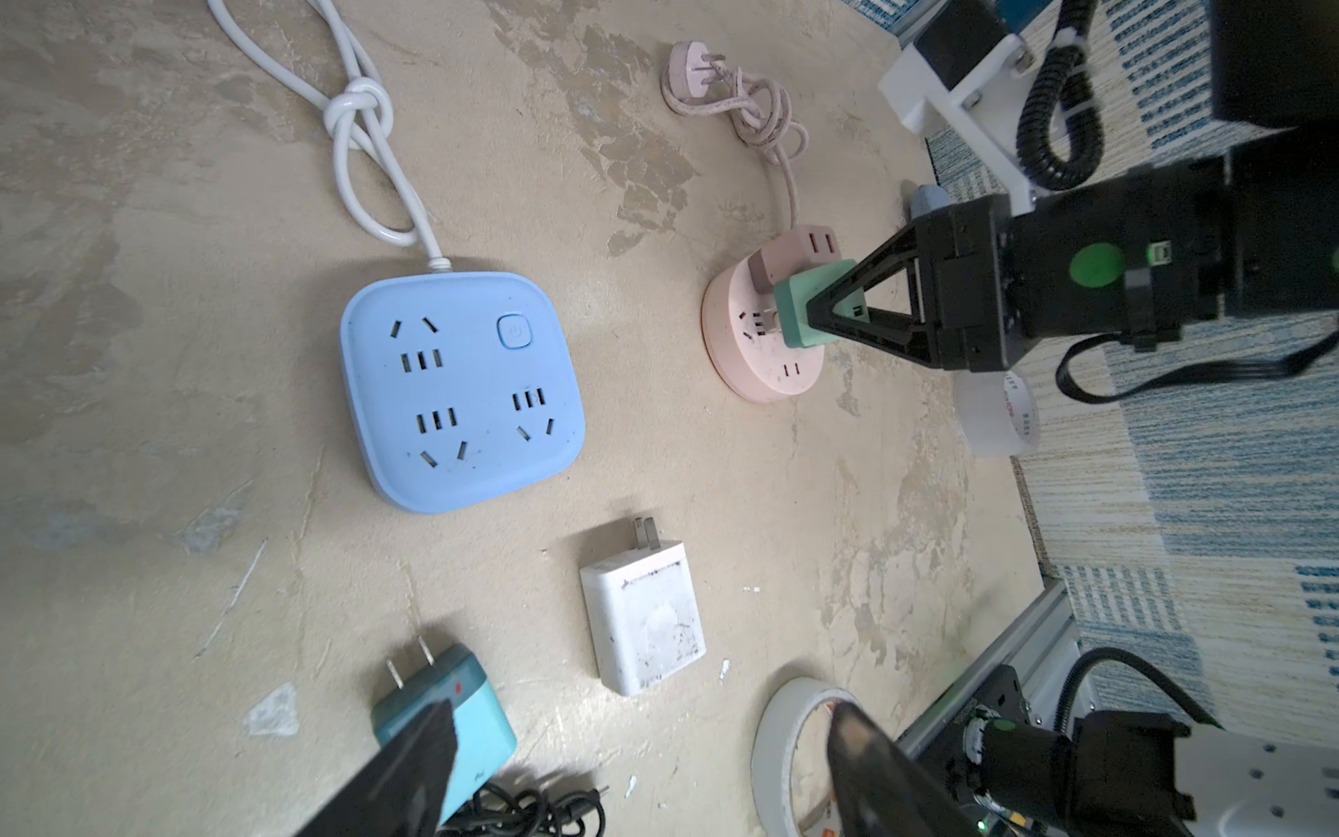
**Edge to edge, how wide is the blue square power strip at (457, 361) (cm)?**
9.7 cm

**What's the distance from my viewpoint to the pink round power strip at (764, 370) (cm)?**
31.9 cm

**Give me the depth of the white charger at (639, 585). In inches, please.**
9.2 in

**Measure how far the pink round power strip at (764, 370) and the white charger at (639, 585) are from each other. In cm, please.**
16.1 cm

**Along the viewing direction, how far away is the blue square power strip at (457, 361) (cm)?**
20.8 cm

